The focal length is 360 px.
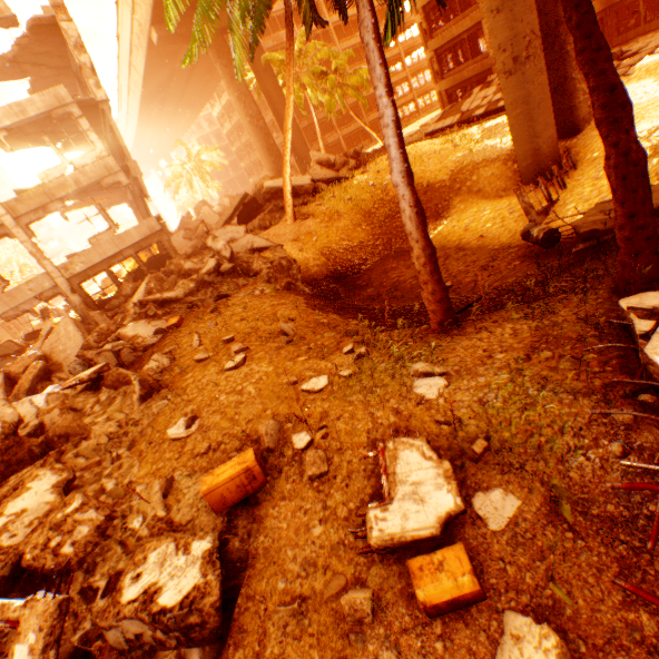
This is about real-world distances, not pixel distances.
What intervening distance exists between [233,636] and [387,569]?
165 cm

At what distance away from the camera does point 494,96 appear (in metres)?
24.0

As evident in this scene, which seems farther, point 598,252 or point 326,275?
point 326,275

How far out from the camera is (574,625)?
2.62 meters

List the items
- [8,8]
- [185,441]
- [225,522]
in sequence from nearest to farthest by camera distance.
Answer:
[225,522] < [185,441] < [8,8]

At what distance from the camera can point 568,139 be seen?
15.4 metres

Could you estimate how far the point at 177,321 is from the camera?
435 inches

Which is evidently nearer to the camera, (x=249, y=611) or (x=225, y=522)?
(x=249, y=611)

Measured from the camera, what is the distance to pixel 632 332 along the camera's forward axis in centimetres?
428

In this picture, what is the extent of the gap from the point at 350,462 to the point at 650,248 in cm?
515

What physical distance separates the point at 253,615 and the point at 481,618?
7.08ft

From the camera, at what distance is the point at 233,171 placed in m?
76.2

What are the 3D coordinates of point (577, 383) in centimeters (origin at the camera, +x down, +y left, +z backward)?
(63, -290, -413)

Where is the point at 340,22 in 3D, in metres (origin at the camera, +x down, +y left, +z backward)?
(-39.28, -1.39, -44.77)

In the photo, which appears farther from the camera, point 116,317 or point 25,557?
point 116,317

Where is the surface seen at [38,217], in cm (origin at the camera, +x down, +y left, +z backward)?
(-490, 1268, -1566)

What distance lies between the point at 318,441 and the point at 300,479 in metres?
0.54

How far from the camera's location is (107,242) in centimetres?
1694

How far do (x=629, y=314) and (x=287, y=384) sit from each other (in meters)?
4.97

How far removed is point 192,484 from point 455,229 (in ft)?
45.3

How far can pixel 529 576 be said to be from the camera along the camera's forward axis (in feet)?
9.58

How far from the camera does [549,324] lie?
5.30m

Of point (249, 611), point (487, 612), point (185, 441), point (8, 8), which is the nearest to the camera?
point (487, 612)
